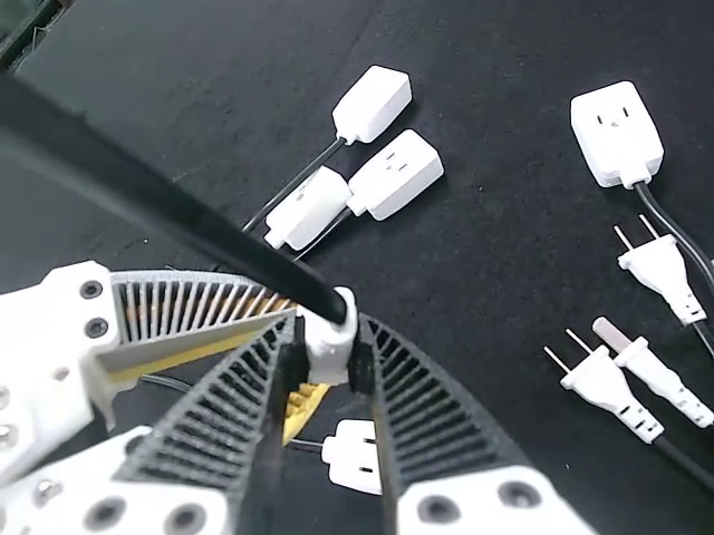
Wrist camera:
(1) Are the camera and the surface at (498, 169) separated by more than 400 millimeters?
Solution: Nope.
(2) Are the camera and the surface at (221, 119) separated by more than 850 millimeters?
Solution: Nope.
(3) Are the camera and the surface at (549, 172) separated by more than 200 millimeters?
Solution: Yep.
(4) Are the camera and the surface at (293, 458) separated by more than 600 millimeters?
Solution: Nope.
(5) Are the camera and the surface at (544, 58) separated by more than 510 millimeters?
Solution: Nope.
